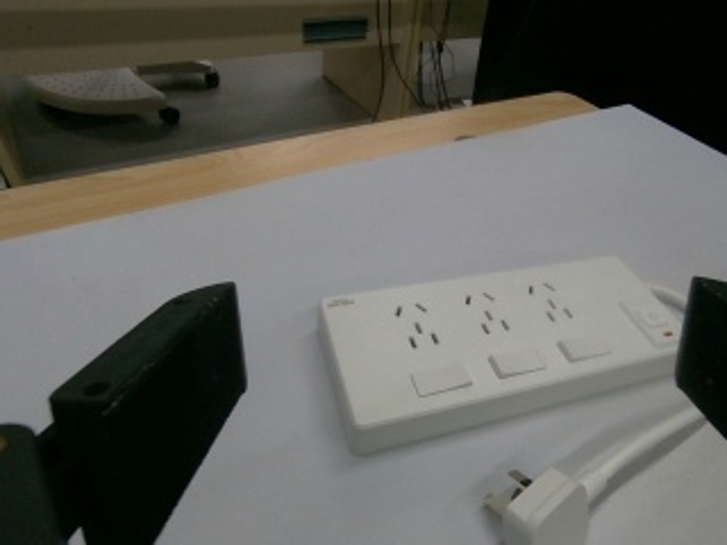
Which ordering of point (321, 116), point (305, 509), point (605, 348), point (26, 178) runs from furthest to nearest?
1. point (321, 116)
2. point (26, 178)
3. point (605, 348)
4. point (305, 509)

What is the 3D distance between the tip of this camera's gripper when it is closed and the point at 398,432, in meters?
0.14

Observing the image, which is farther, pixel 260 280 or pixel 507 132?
pixel 507 132

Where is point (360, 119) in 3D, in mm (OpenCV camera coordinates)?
(-11, -611, 1964)

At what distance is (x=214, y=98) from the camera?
200.5cm

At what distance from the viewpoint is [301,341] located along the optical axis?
28.9 cm

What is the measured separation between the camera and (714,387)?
81mm

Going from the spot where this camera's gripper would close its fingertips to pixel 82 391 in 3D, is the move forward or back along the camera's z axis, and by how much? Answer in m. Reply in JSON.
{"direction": "back", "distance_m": 0.046}

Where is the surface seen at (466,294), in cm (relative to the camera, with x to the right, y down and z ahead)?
(6.3, 1.3, 29.3)

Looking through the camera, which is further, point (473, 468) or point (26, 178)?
point (26, 178)

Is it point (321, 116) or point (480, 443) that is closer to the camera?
point (480, 443)

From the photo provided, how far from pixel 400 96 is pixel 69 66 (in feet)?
3.38

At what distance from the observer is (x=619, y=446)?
0.24 metres

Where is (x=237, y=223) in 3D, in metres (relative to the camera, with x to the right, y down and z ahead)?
(-0.091, -0.036, 0.367)

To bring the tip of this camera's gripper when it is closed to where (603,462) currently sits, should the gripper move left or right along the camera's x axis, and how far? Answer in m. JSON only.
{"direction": "right", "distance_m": 0.092}

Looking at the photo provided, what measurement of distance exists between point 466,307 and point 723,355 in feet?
0.68

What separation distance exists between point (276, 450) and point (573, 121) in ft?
1.68

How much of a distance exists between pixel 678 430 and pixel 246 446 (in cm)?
22.8

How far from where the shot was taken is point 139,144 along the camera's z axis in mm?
1689

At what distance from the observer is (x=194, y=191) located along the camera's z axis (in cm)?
42.7

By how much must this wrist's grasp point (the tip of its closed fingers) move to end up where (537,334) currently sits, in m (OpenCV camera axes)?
(0.078, 0.029, 0.160)

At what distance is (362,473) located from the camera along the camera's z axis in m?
0.23

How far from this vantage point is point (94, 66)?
130.2 centimetres

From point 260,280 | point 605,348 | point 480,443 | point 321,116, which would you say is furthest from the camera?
point 321,116

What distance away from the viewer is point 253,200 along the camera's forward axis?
15.32 inches

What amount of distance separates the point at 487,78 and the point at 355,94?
0.74m

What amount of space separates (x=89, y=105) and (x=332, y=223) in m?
1.65
